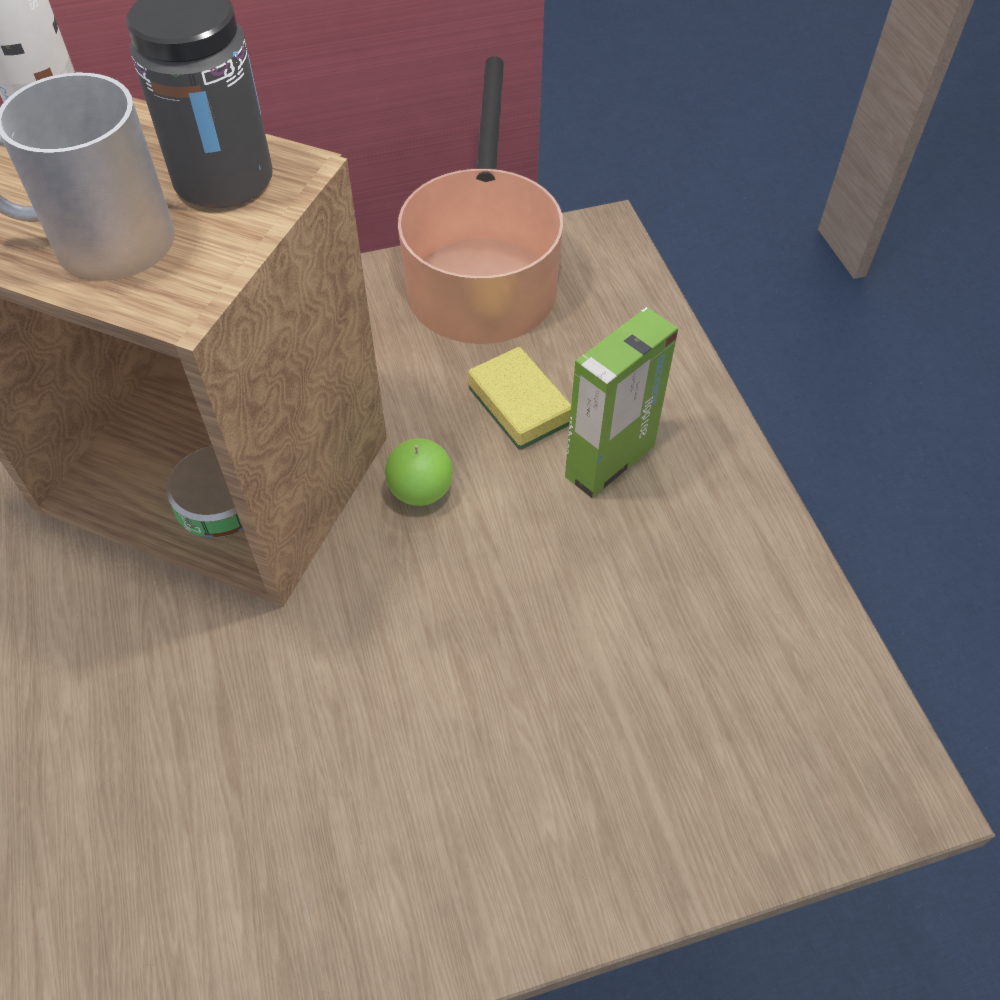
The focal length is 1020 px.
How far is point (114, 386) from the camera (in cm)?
99.5
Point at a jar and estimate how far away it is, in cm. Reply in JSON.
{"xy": [201, 99], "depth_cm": 63.7}
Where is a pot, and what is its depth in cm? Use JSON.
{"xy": [481, 242], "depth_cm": 116.8}
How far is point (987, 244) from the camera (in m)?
2.40
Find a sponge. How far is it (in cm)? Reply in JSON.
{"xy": [519, 397], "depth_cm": 100.3}
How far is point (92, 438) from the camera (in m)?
0.99
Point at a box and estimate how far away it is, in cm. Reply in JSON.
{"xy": [618, 400], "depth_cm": 87.1}
